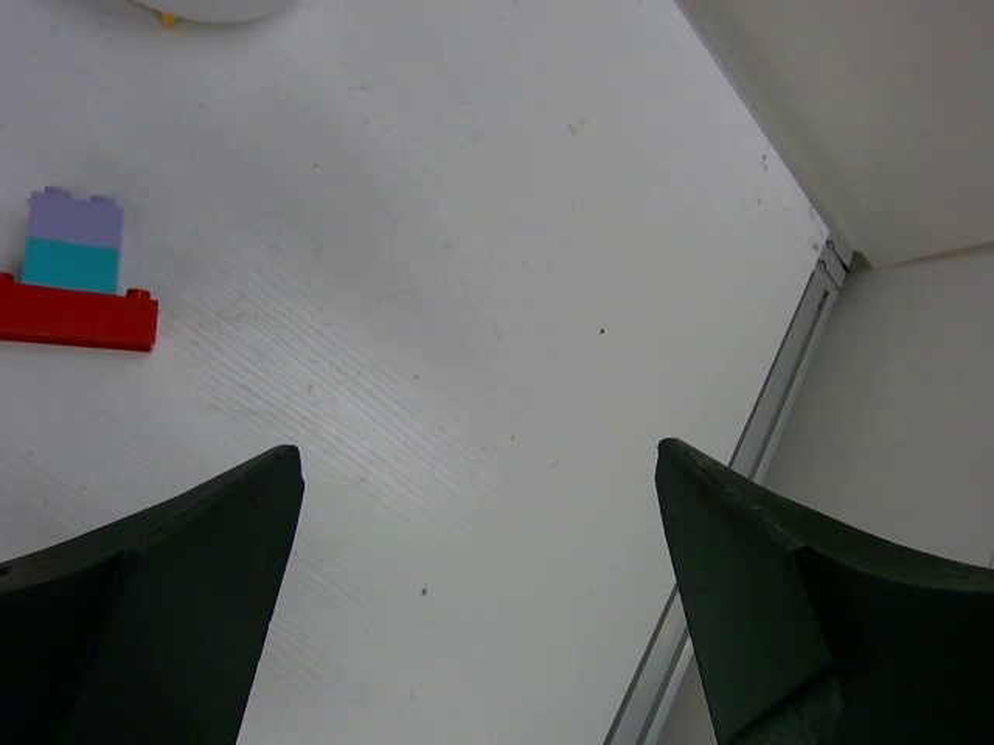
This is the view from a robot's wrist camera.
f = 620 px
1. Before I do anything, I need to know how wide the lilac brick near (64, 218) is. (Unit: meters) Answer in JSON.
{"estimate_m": 0.018}
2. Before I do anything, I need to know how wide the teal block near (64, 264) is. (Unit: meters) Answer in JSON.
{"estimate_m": 0.018}
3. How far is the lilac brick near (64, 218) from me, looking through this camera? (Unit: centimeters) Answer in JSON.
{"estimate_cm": 24.6}
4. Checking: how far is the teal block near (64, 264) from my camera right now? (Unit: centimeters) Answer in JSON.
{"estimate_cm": 24.5}
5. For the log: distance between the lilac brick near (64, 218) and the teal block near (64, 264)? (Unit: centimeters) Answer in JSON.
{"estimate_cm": 1.9}
